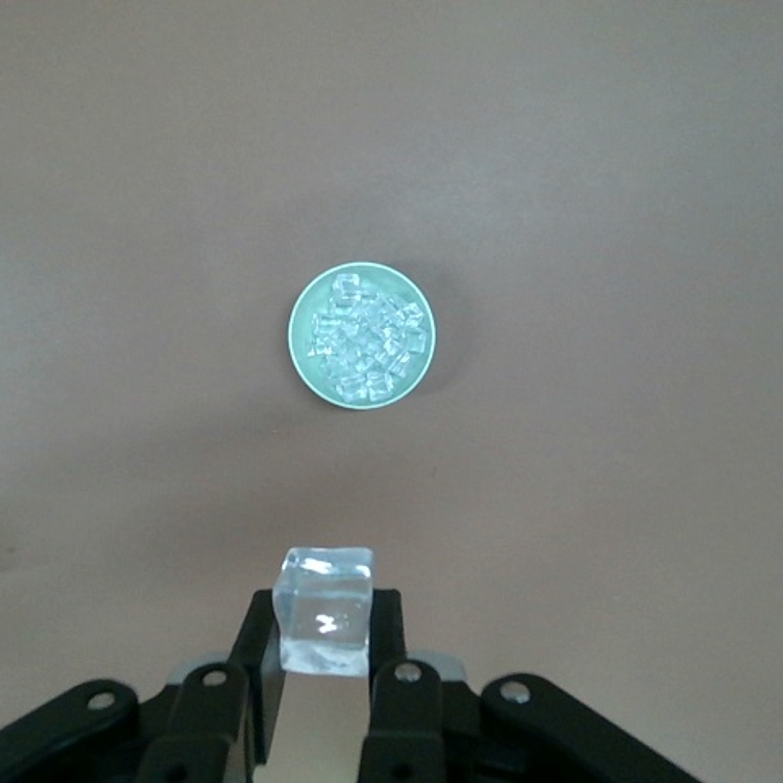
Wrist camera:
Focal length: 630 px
the green bowl - width (metres) = 0.137
range to the green bowl (metres) = 0.594
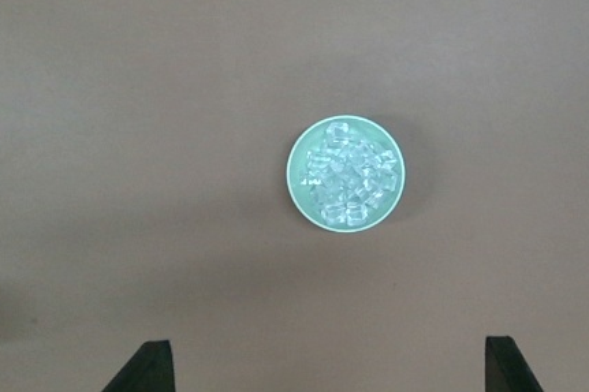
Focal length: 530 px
the ice - width (metres) = 0.107
range to the ice (metres) = 0.619
